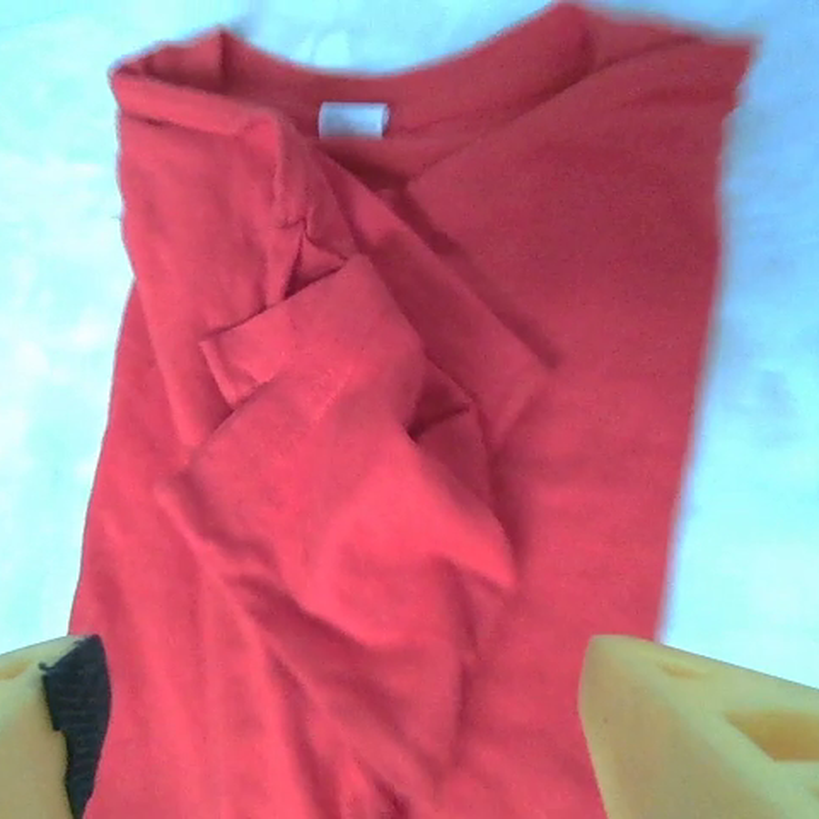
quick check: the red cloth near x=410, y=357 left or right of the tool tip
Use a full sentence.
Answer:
For alignment with the red cloth, the direction of travel is right.
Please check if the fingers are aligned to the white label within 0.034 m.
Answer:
No.
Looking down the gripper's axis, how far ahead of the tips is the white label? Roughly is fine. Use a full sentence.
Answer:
The forward offset of the white label from the gripper's fingertips along the gripper's axis is 0.21 m.
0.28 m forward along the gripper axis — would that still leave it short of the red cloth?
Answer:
No.
